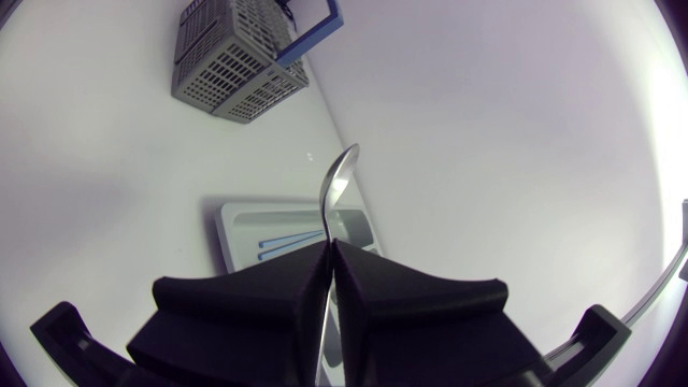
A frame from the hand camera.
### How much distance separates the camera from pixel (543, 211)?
Pixel (543, 211) lies at roughly 52.0 centimetres from the camera.

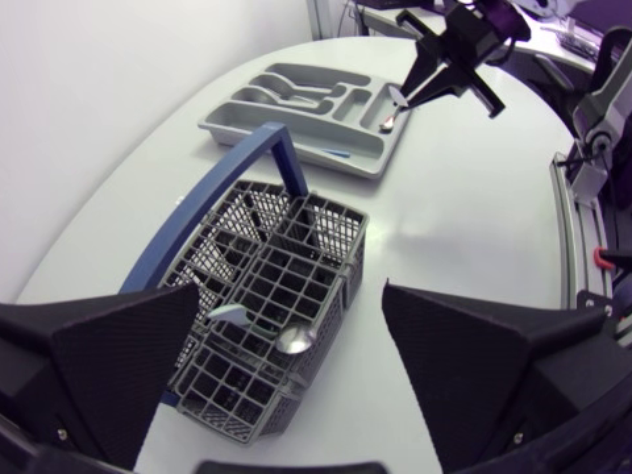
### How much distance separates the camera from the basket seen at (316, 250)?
The basket seen at (316, 250) lies at roughly 24.5 centimetres from the camera.

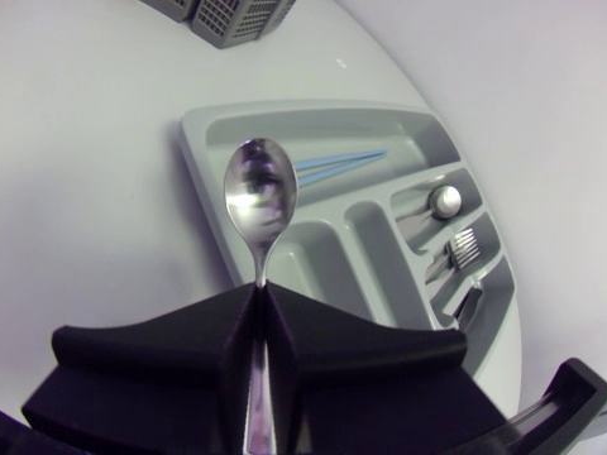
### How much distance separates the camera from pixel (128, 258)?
Pixel (128, 258) lies at roughly 13.8 centimetres from the camera.

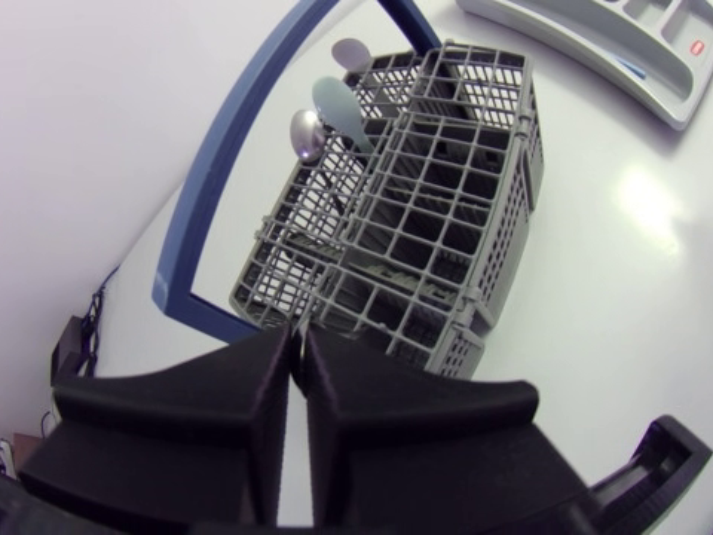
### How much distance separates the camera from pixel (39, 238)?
Pixel (39, 238) lies at roughly 48.4 centimetres from the camera.

